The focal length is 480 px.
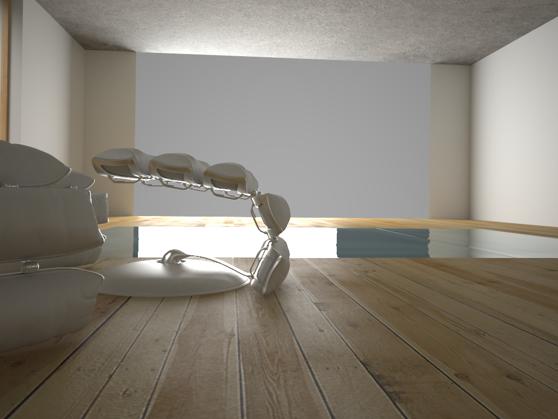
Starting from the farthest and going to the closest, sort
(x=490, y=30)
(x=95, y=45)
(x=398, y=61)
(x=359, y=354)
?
1. (x=398, y=61)
2. (x=95, y=45)
3. (x=490, y=30)
4. (x=359, y=354)

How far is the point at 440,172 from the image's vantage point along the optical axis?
25.1 ft

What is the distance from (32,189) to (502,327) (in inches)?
40.4

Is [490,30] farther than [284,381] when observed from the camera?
Yes

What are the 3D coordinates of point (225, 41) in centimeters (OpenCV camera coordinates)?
(-74, -212, 669)

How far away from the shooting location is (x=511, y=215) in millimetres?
6510

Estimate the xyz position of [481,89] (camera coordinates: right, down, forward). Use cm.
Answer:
(308, -160, 734)

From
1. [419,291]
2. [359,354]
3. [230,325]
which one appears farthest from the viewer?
[419,291]

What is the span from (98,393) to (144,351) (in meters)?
0.20

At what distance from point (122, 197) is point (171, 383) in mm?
6800

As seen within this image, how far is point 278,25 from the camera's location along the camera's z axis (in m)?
6.03

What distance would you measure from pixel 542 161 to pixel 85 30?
19.7 feet

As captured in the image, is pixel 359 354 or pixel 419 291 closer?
pixel 359 354

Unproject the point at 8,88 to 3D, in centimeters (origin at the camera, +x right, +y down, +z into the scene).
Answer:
(-281, -111, 503)

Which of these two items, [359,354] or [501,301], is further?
[501,301]

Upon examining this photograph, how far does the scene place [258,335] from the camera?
1.01 metres

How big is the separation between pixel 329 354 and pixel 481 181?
279 inches

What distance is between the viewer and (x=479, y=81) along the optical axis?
7.40 metres

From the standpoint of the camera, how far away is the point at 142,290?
4.59 ft

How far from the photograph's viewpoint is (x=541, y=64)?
5.91 metres

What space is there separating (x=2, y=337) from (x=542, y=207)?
6.25 m

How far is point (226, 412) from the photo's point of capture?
642mm

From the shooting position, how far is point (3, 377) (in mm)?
756
